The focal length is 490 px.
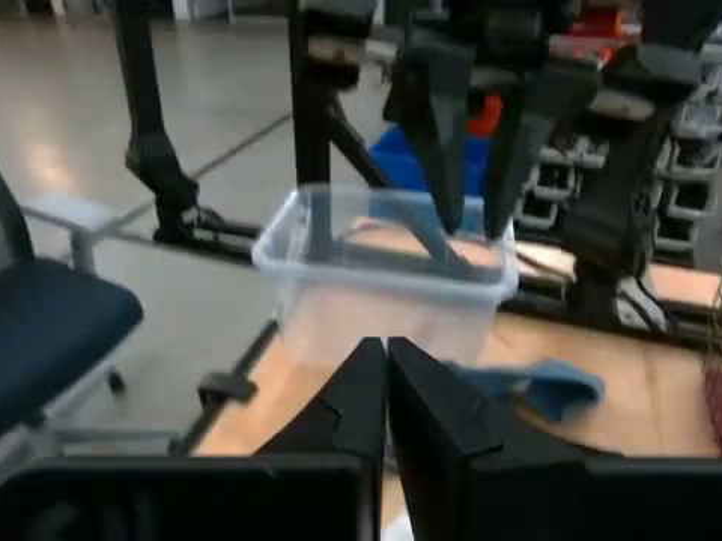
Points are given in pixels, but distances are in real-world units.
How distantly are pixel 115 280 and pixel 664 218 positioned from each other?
2476 mm

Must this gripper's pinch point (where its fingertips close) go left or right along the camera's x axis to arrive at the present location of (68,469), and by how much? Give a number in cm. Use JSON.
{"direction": "left", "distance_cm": 2.5}

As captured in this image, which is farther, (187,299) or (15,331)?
(187,299)

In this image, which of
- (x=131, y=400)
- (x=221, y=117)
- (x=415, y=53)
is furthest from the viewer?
(x=221, y=117)

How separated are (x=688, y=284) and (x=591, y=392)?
0.341m

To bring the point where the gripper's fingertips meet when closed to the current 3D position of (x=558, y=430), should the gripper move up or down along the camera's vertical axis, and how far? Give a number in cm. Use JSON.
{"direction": "down", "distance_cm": 14.2}

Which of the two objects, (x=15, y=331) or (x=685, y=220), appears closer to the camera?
(x=15, y=331)

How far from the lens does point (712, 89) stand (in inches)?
70.11

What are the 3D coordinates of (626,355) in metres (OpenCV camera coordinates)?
(0.315, 0.101, 0.592)

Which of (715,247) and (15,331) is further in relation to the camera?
(715,247)

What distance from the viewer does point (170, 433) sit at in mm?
1427

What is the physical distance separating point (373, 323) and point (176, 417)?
129.3cm

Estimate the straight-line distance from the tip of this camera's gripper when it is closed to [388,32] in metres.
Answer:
0.177

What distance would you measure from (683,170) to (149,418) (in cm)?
219.7

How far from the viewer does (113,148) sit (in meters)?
3.456

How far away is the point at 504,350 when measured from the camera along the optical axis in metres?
0.596

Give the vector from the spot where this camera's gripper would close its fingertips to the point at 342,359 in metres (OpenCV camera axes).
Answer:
(-0.026, 0.081, 0.436)

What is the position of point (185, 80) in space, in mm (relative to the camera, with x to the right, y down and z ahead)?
(-1872, -2027, 5063)

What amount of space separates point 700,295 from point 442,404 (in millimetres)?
755

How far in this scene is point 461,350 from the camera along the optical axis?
499 millimetres

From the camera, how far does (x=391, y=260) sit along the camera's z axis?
2.139ft

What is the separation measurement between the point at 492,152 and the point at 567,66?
4.8 centimetres

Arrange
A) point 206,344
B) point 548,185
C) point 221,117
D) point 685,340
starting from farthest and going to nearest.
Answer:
point 221,117
point 548,185
point 206,344
point 685,340

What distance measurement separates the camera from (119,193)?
114.05 inches

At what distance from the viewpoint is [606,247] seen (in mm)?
554

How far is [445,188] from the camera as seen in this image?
0.217m

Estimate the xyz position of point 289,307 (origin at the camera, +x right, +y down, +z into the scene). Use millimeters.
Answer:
(-76, 39, 511)
